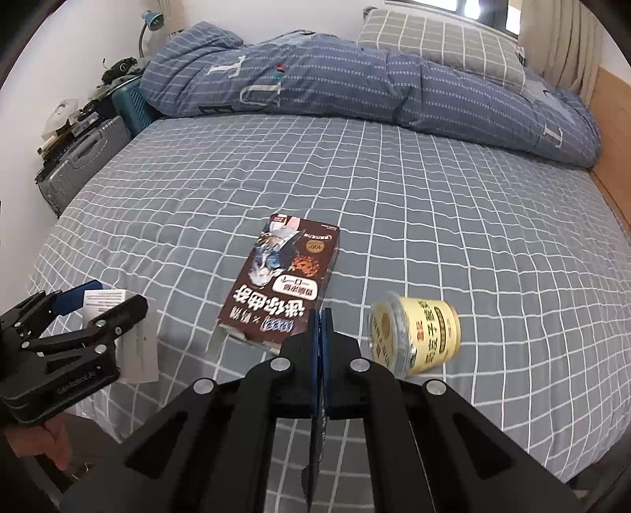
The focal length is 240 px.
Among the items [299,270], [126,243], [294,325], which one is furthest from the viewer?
[126,243]

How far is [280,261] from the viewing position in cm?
25.8

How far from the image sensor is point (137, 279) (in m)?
0.292

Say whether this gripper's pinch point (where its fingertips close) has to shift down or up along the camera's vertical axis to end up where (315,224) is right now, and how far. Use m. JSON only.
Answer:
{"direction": "up", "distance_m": 0.076}

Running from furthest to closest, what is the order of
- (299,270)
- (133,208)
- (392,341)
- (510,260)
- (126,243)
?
(133,208)
(126,243)
(510,260)
(299,270)
(392,341)

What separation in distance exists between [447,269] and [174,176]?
584mm

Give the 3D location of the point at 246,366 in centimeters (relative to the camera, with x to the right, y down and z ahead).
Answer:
(-8.1, 11.7, 23.4)

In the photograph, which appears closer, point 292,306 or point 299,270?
point 292,306

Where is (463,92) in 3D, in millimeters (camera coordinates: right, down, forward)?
(389, -451, 466)

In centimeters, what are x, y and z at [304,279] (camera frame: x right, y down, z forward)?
(-1.7, 2.3, 24.4)

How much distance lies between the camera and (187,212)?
383mm

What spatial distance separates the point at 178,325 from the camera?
0.849 ft

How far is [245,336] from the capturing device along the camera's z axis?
22.5cm

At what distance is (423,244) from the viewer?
32.9 cm

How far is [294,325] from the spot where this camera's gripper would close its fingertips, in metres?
0.094

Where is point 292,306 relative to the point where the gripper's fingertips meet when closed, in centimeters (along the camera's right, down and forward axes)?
(-2.9, 1.0, 9.8)

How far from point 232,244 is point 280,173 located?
194mm

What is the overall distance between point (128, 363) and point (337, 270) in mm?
249

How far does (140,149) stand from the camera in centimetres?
61.4

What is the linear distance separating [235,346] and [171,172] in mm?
476

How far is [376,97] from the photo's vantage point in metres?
0.540

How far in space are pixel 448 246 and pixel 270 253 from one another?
0.832 ft

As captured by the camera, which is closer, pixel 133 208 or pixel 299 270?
pixel 299 270

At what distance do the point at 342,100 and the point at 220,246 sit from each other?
522mm

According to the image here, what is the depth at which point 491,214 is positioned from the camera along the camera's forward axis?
37.5 centimetres

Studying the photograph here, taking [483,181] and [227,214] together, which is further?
[483,181]

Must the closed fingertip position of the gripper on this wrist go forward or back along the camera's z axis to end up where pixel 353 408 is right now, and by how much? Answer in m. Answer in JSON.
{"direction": "back", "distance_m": 0.066}
